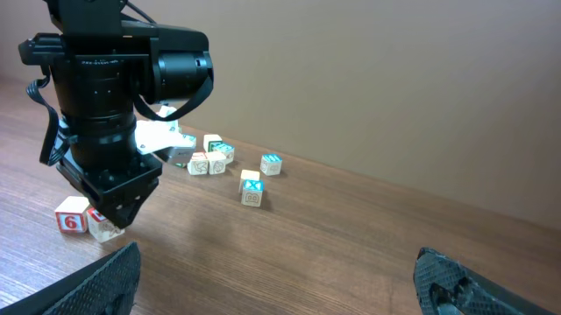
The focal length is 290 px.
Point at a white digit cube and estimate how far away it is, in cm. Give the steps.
Pixel: (272, 161)
Edge pixels: (271, 153), (271, 175)
Apparent span = 175 − 153 = 22 px
Actual span ≈ 4.2 cm
Distance = focal length × actual span ÷ apparent span = 290 × 4.2 ÷ 22 = 55.4 cm
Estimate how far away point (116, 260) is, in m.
0.08
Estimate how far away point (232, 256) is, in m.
0.34
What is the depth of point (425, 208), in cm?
53.6
